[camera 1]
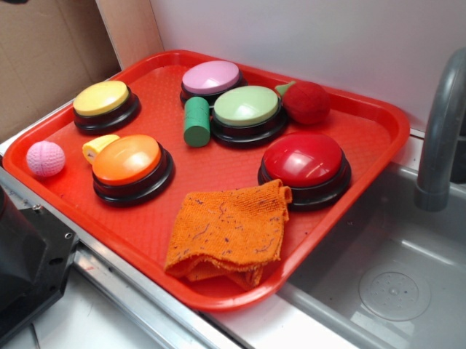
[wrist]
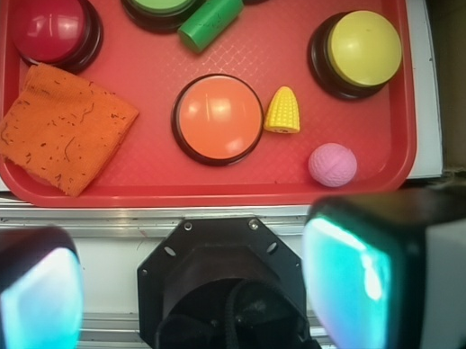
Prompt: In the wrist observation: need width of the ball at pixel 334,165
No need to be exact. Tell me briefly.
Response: Probably around 0.04 m.

